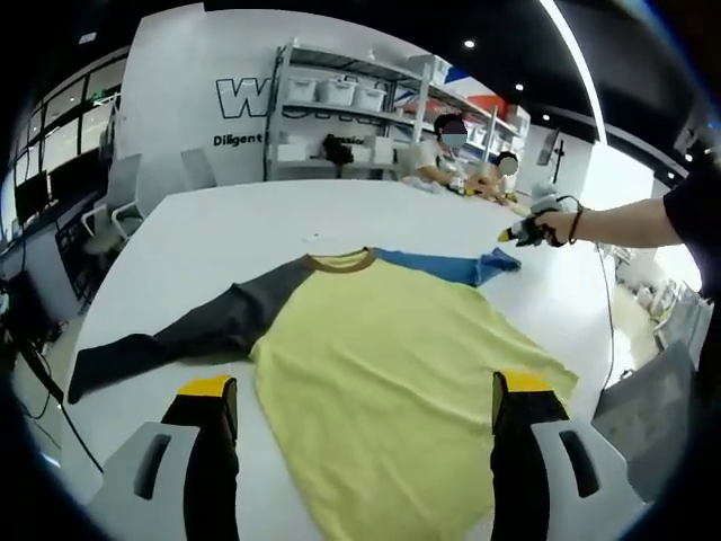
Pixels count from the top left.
Query: Estimate how far from the lens the point at (222, 219) is.
A) 52.4 centimeters
B) 34.8 centimeters
C) 23.1 centimeters
D) 78.9 centimeters
Result: A
Query: is the point at (319, 293) behind the point at (430, 114) depth-wise
A) Yes
B) No
Result: B
Query: Which is nearer to us in this shot, the point at (386, 131) or the point at (327, 282)?
A) the point at (327, 282)
B) the point at (386, 131)
Result: A
Query: What's the distance to the point at (228, 285) from the camera position?
A) 19.3 centimeters
B) 31.4 centimeters
Result: B
Query: Between the point at (429, 102) and the point at (228, 285), what's the distance?
A) 636.8 centimeters
B) 359.7 centimeters
Result: B
